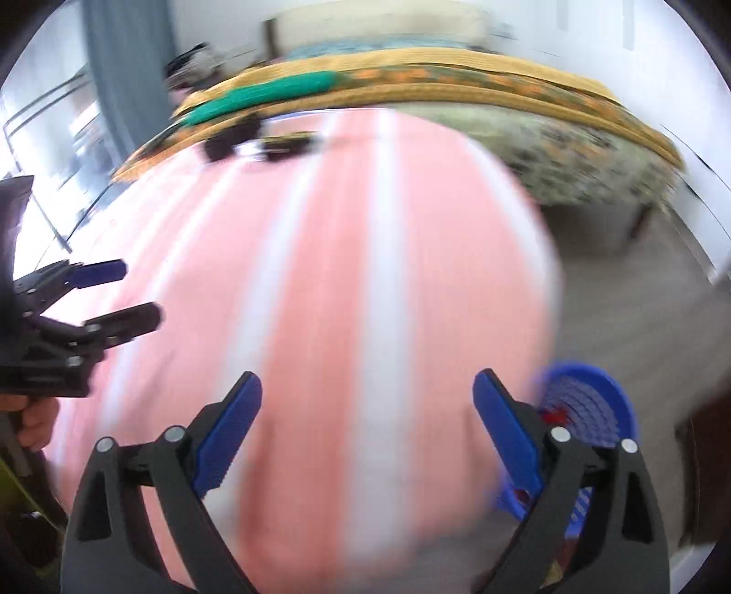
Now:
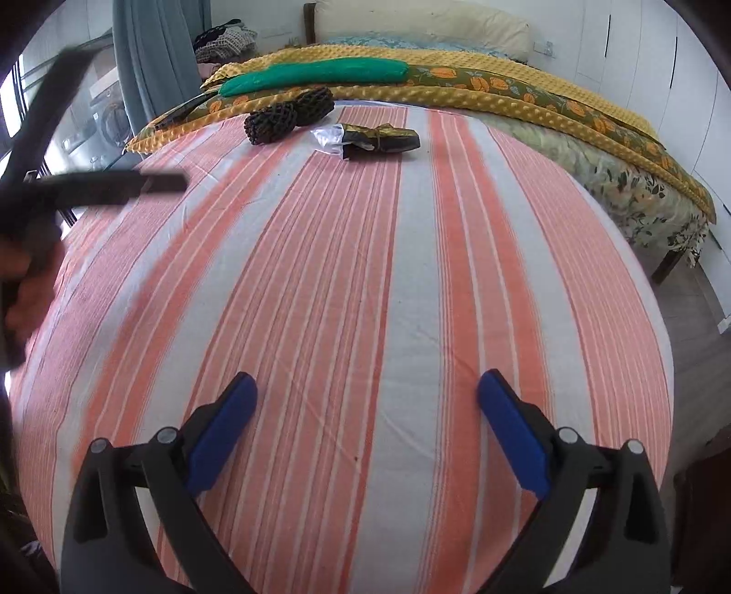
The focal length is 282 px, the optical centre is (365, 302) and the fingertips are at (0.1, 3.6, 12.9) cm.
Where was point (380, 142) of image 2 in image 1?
[293, 145]
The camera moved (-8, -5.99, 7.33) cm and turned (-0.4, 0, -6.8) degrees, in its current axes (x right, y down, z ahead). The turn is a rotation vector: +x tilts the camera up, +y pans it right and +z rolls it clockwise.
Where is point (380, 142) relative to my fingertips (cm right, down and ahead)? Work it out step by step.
Same point in image 1: (293, 145)
Lens distortion: too large to triangulate
Estimated depth: about 21.4 cm
Right of the camera: about 1.3 cm
Down from the camera: about -13.7 cm
Offset = (right, down, depth) - fingertips = (1.3, -13.7, 21.4) - (0.1, 3.6, 12.9) = (1.2, -17.3, 8.5) cm
Between the fingers? no
